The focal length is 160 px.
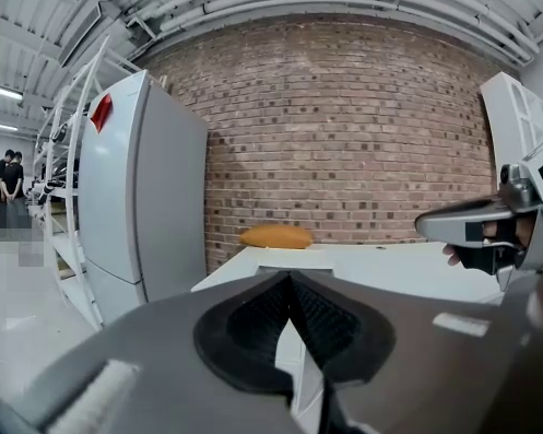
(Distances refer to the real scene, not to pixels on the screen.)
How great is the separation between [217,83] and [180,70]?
0.519 metres

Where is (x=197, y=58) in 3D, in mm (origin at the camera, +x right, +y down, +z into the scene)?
(-705, -1352, 1005)

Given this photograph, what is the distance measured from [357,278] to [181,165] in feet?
3.201

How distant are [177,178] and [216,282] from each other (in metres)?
0.556

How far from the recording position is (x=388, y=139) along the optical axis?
2.600 feet

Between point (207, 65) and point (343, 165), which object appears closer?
point (343, 165)

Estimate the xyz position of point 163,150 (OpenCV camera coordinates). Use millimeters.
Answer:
(-507, -290, 660)

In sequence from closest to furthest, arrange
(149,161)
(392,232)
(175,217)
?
(149,161) → (175,217) → (392,232)

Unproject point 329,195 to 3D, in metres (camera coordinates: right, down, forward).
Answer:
(0.341, -0.125, 0.927)

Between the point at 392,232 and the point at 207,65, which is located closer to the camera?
the point at 392,232

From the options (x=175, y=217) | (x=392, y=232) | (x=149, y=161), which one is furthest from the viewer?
(x=392, y=232)

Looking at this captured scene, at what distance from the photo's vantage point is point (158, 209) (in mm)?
689

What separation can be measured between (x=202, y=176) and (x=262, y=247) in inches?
22.84

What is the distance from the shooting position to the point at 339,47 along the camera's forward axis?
2.456ft

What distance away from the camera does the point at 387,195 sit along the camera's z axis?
2.778ft

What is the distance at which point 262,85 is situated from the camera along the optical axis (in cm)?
92.0

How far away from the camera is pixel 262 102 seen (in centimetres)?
93.7

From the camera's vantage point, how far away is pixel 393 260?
2.215 ft

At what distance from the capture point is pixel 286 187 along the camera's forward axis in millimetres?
978

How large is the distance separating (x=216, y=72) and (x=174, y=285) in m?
1.488

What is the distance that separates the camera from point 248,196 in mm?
1041

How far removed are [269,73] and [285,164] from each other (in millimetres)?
686

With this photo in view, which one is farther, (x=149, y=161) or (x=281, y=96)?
(x=281, y=96)
